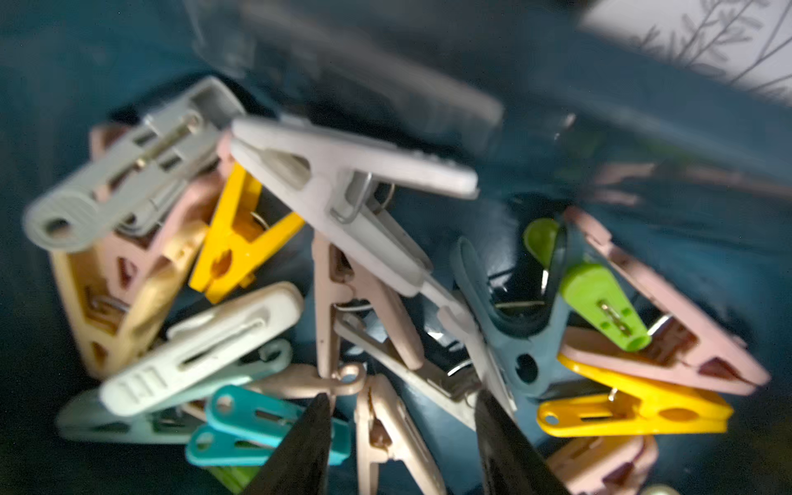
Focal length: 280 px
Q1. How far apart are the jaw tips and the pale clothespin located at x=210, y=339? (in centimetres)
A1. That's about 6.5 cm.

